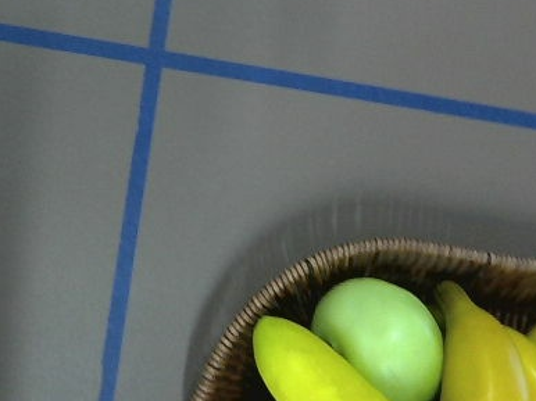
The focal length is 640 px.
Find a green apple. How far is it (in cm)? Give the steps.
Location: (372, 321)
Endpoints: (357, 369), (420, 300)
Span in pixels = √((420 − 357)² + (369 − 300)²) = 93 px
Actual span ≈ 4.8 cm
Depth = focal length × actual span ÷ span in pixels = 640 × 4.8 ÷ 93 = 33.0 cm
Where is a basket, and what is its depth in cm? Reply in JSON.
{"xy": [517, 289], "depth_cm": 37.1}
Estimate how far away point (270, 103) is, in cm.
38.9
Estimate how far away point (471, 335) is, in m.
0.317
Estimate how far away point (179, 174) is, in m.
0.382
